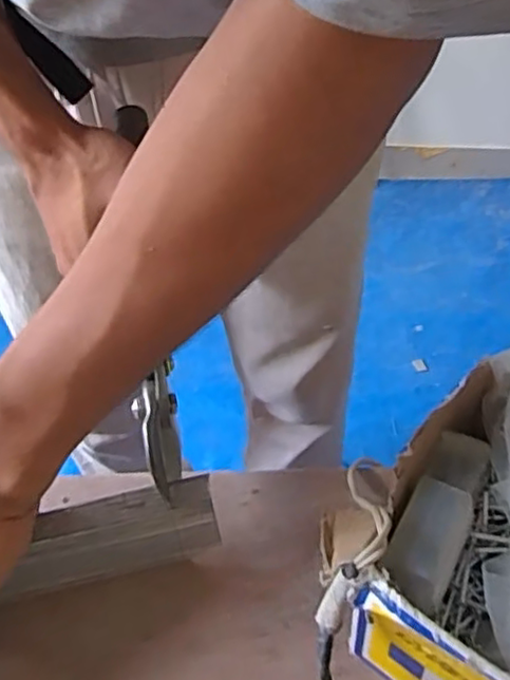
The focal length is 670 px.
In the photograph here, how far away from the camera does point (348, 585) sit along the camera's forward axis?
27.8 centimetres

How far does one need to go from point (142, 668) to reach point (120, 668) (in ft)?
0.033

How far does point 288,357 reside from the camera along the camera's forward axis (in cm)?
64.8

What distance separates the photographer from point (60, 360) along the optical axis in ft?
0.901

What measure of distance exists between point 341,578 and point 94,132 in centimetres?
26.2

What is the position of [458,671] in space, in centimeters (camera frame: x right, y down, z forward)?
(7.8, 12.2, 27.0)

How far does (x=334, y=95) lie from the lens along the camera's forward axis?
7.49 inches

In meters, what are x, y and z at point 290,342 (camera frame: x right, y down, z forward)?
(0.035, -0.002, 0.634)

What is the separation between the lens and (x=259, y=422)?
32.07 inches

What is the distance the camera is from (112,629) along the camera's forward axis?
35.6 cm

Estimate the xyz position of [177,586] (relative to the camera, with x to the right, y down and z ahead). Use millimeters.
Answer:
(-38, 123, 369)

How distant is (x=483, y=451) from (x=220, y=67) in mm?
230

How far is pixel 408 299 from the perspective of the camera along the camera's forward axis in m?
1.478

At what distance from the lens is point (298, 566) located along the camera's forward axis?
0.366 metres

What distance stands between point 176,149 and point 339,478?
233mm

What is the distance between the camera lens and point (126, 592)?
1.209 ft

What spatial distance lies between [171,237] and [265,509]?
0.207 metres
